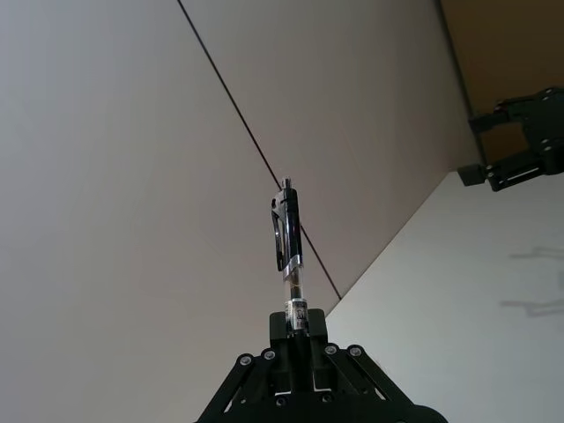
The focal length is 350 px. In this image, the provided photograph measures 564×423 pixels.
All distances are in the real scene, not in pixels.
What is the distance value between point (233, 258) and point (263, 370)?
331mm

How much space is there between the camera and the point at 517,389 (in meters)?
0.344

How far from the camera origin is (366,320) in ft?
1.671

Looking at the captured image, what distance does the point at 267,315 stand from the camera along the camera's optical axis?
19.71 inches

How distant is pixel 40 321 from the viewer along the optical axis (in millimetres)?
343

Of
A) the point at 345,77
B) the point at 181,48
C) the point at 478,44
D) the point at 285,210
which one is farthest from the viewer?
the point at 478,44

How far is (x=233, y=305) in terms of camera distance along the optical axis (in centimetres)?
46.9

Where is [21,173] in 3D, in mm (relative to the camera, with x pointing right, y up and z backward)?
(-254, 32, -334)

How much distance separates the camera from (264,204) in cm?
49.7

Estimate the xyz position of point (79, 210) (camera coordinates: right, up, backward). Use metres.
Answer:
(-0.215, -0.004, -0.363)

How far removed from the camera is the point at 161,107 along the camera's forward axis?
0.412 meters

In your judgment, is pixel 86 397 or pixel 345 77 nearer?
pixel 86 397

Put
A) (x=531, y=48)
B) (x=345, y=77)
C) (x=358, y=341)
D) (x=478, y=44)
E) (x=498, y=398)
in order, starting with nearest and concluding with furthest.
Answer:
(x=498, y=398)
(x=358, y=341)
(x=345, y=77)
(x=531, y=48)
(x=478, y=44)

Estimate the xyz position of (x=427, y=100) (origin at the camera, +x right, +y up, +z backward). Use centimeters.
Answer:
(30.2, 22.1, -72.3)

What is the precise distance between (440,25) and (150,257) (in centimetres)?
74.6

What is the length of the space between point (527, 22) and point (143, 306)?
2.580ft

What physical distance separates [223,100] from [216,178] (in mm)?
105

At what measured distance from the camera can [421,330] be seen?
45.1 centimetres

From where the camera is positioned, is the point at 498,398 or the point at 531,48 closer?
the point at 498,398

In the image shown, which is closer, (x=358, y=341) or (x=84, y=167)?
(x=84, y=167)

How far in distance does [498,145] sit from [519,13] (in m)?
0.286

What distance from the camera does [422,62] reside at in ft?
2.327

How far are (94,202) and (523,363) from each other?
0.488m
